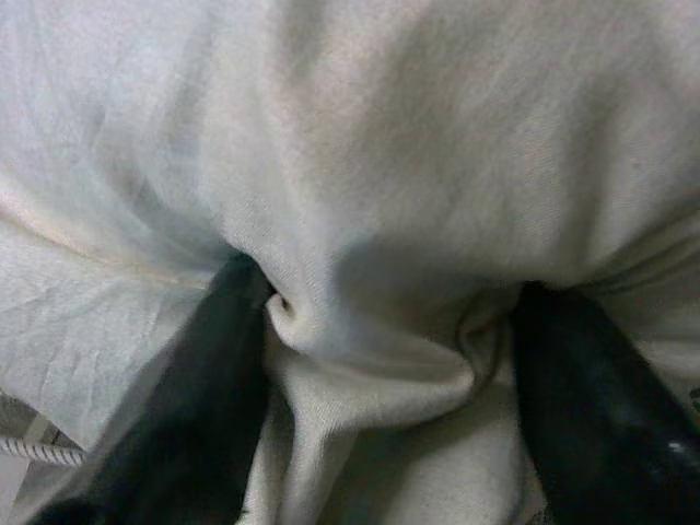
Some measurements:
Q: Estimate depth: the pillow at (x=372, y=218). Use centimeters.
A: 5.5
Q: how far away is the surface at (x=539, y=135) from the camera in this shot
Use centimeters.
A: 5.4
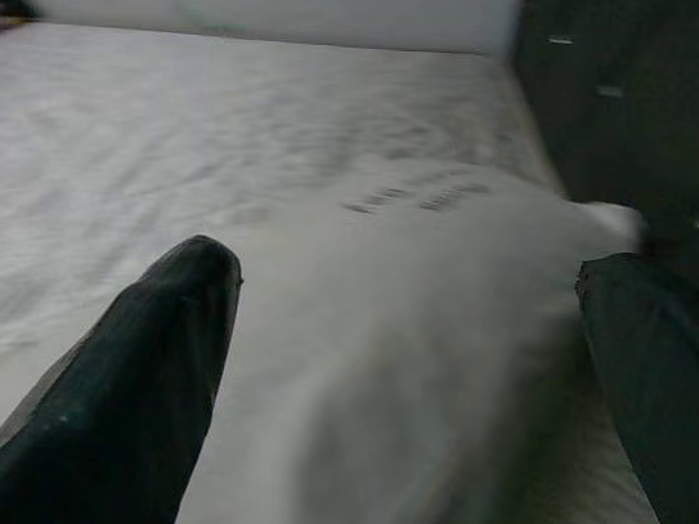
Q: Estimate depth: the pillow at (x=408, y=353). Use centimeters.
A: 32.3
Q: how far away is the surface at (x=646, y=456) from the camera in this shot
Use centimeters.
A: 8.0
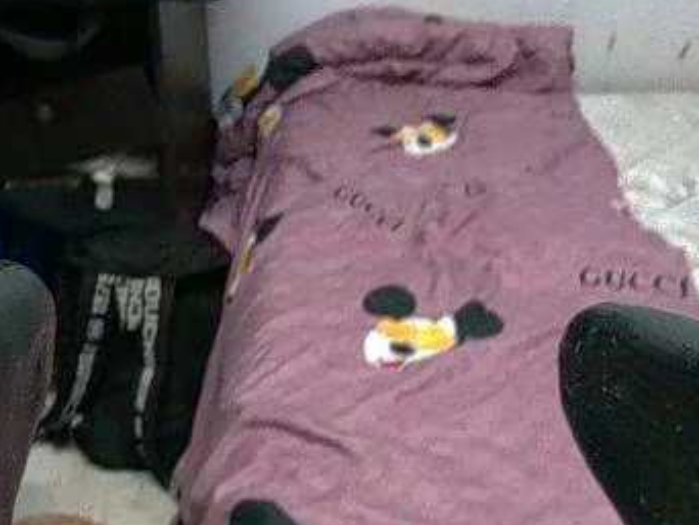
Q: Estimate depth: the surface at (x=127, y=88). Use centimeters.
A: 102.4
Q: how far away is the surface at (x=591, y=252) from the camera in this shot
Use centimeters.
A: 87.8
